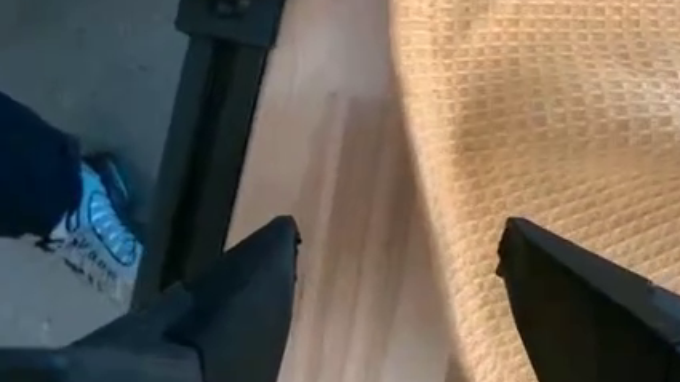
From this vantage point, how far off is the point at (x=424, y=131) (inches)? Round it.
5 in
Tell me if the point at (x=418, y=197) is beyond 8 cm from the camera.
Yes
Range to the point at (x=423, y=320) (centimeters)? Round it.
13 cm
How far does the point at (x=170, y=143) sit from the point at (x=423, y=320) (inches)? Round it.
3 in
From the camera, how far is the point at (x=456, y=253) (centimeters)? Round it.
12 cm
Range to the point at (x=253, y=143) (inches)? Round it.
5 in
